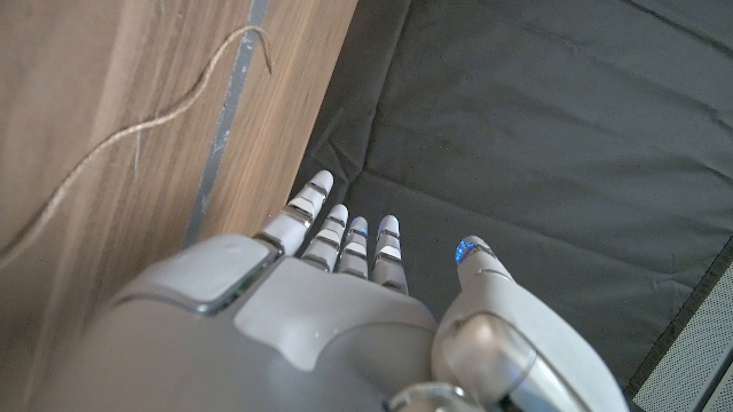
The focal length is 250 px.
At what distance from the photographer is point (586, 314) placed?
1.776ft

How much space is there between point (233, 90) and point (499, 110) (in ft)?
1.41

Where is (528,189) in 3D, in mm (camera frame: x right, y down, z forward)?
(298, -45, 482)

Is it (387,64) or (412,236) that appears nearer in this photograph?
(387,64)

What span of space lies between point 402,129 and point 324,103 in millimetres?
142

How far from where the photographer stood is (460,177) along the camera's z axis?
0.48m

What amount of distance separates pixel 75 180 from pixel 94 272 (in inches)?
2.03

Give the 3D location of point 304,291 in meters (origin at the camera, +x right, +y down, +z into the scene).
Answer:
(-0.018, 0.018, 0.067)

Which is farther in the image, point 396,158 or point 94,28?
point 396,158

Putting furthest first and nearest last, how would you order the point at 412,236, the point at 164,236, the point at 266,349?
the point at 412,236 → the point at 164,236 → the point at 266,349

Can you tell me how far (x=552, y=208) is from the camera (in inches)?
19.30

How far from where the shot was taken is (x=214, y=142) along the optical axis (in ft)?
0.62

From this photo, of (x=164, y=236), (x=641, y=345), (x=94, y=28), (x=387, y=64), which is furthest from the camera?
(x=641, y=345)

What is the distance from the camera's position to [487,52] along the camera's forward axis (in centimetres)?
42.7

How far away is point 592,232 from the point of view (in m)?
0.50

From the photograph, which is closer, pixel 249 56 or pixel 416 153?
pixel 249 56

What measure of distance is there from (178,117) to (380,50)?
1.196 ft

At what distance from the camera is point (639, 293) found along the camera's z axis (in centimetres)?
53.4

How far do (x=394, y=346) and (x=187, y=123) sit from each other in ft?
0.56

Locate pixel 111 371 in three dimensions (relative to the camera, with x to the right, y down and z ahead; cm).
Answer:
(-4.5, 2.5, 4.4)

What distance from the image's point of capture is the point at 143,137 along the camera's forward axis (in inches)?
5.11

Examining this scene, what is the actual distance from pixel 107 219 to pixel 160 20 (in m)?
0.09

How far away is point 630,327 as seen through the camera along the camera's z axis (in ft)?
1.81
